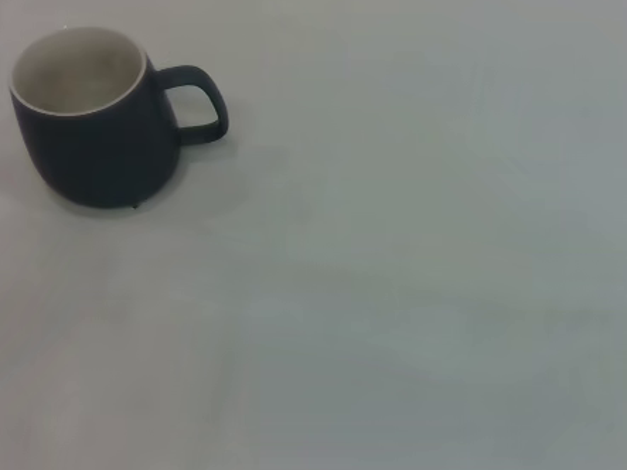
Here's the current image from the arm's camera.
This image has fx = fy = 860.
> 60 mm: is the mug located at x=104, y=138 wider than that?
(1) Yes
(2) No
1
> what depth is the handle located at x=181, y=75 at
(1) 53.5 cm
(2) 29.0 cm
1
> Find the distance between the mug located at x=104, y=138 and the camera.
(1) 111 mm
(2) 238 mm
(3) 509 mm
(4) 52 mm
3
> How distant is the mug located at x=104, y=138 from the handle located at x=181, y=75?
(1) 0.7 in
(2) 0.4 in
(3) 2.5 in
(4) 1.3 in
3
